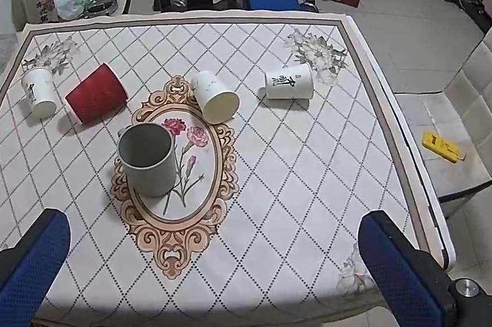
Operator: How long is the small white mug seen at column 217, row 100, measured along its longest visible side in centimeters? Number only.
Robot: 10.3
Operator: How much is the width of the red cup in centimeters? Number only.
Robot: 10.4
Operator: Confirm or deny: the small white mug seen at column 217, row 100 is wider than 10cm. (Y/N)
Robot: N
